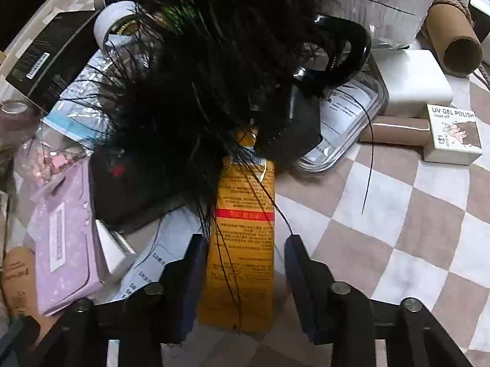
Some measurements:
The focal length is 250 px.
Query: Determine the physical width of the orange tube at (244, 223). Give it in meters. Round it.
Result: 0.03 m
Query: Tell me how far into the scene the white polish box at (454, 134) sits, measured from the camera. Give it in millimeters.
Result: 108 mm
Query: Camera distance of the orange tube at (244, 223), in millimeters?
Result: 113 mm
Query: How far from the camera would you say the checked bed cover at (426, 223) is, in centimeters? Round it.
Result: 11 cm
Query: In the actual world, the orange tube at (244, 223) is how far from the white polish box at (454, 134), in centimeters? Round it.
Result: 13 cm
